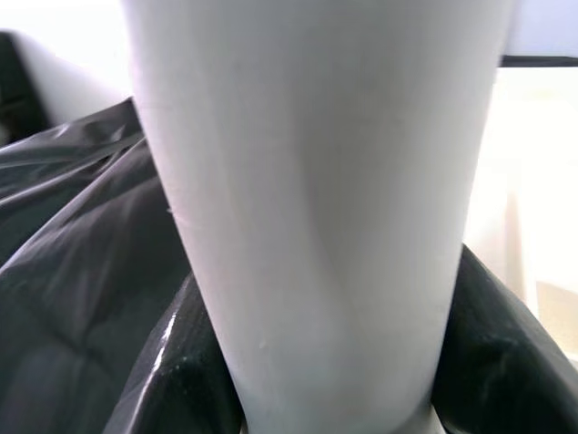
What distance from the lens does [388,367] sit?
0.055 m

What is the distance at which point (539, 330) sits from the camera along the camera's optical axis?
0.056 metres

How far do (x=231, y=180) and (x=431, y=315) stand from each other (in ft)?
0.117

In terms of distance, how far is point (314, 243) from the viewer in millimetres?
56

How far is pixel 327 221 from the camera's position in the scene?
55mm

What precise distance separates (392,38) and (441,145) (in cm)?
1.6

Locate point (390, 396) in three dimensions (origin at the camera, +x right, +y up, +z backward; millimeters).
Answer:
(16, -28, -57)

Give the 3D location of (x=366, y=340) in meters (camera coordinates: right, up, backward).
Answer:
(0.011, -0.018, -0.053)

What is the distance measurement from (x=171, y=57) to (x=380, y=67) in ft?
0.090

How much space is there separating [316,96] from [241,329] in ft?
0.115

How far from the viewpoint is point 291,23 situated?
4.3cm

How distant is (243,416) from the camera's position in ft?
0.211

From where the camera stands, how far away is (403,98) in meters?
0.048

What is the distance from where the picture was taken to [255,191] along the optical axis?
0.053 m

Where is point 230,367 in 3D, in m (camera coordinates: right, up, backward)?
(-0.009, -0.024, -0.060)

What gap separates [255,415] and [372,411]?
0.76 inches

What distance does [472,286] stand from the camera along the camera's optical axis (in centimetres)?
6.0
